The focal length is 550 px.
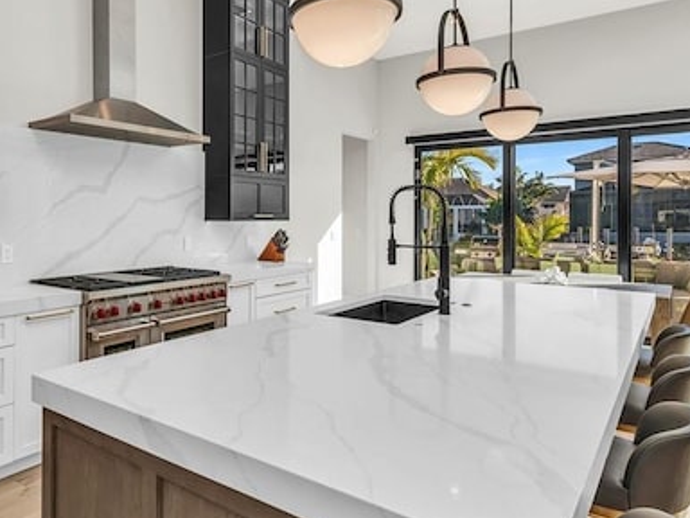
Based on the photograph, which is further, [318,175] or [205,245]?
[318,175]

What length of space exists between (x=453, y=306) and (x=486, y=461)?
1588 mm

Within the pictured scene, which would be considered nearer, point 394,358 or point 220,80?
point 394,358

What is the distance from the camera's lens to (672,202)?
5.67 metres

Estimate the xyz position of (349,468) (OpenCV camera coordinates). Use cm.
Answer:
(0, 32, 89)

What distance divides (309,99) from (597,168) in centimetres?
300

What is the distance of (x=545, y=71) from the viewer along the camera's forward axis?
6.02 metres

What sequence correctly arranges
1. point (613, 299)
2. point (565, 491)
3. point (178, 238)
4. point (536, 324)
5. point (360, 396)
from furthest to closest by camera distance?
point (178, 238) > point (613, 299) > point (536, 324) > point (360, 396) > point (565, 491)

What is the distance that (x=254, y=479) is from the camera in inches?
35.8

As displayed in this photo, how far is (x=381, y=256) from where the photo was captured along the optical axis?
712 cm

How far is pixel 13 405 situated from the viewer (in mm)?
2473

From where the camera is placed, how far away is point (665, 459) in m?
1.47

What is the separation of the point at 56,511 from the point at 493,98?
9.19 ft

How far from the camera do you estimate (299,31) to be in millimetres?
1525

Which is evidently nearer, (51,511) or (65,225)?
(51,511)

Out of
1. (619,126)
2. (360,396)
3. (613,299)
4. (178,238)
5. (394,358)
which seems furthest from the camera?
(619,126)

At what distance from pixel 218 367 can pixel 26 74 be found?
8.29ft

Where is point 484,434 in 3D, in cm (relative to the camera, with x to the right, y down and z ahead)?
(24, 31, 107)

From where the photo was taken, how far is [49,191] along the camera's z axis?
311cm

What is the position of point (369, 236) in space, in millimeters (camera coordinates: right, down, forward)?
(272, -296, 7095)

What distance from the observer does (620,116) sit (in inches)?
224

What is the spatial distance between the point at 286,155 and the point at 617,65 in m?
3.41

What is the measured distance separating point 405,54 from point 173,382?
6.25 m
